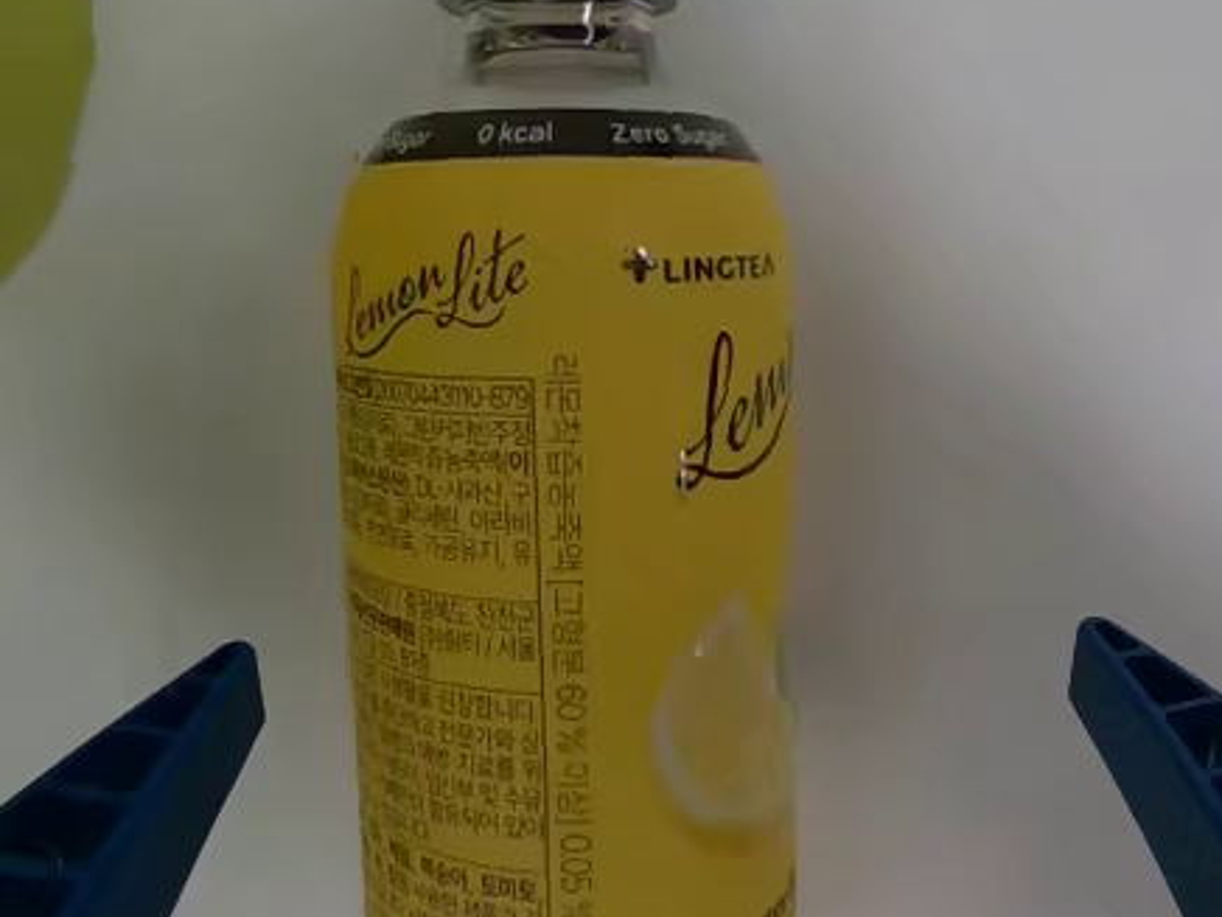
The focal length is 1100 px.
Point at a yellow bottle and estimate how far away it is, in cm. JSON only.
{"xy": [561, 357], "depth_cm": 12.5}
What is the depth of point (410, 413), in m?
0.130
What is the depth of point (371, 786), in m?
0.144
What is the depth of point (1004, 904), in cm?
19.0
